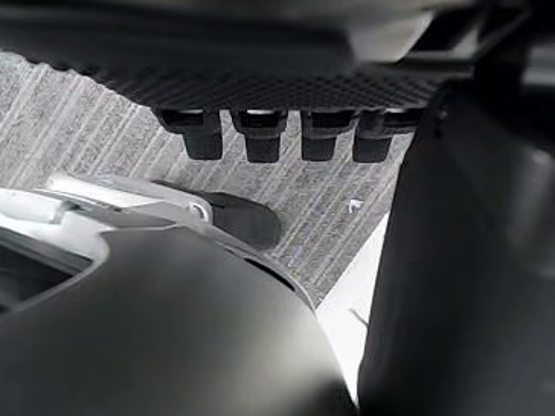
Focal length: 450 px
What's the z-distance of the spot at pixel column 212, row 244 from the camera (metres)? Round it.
0.11 m
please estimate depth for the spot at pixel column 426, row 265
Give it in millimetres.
56 mm
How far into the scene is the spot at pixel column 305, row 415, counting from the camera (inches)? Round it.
3 in
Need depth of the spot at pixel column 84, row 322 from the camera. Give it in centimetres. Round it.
7 cm
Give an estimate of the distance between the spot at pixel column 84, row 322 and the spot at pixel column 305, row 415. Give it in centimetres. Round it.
4 cm
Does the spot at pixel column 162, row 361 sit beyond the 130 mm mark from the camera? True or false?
false
